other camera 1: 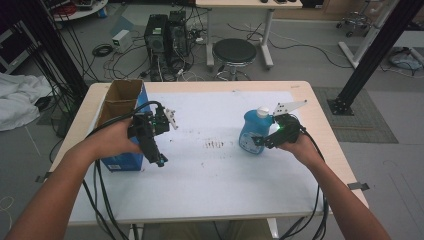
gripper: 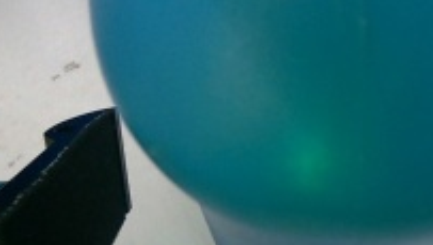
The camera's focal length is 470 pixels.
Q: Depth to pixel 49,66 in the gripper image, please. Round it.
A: 27 centimetres
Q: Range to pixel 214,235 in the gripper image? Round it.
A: 19 centimetres
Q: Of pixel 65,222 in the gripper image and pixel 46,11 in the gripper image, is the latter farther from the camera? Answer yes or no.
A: Yes
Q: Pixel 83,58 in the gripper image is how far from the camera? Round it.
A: 27 centimetres
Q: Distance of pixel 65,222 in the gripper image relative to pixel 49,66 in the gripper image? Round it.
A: 21 centimetres
